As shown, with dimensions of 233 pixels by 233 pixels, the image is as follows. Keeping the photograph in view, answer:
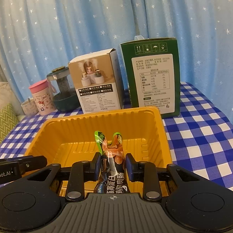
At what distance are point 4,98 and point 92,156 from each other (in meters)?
1.198

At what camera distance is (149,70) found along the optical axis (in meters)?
0.277

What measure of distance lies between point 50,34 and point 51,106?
1.540 feet

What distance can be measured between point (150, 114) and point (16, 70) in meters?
1.191

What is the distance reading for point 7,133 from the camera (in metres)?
0.855

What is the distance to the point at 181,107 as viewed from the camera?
0.367 m

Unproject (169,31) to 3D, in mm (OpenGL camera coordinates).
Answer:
(208, 337, -421)

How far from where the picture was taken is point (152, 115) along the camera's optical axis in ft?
0.832

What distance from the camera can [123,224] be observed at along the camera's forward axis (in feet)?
0.124

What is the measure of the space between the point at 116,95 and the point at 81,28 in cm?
46.3

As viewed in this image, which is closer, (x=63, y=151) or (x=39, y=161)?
(x=39, y=161)

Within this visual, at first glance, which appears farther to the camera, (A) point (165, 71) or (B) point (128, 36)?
(B) point (128, 36)

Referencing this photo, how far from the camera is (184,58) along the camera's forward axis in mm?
522

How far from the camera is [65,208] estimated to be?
0.145 ft

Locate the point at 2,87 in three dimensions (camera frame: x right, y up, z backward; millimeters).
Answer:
(-1096, 305, -935)

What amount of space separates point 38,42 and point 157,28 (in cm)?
72.3

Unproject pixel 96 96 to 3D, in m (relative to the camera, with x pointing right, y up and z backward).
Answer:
(-0.062, 0.062, -0.411)

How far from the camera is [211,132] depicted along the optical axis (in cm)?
25.7

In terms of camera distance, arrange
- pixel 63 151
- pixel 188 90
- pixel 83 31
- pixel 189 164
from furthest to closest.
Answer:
pixel 83 31 > pixel 188 90 > pixel 63 151 > pixel 189 164

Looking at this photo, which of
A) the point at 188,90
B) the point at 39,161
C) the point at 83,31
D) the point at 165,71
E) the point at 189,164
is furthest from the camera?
the point at 83,31

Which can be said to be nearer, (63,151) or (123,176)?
(123,176)

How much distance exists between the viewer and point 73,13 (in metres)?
0.513

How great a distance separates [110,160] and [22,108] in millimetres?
585
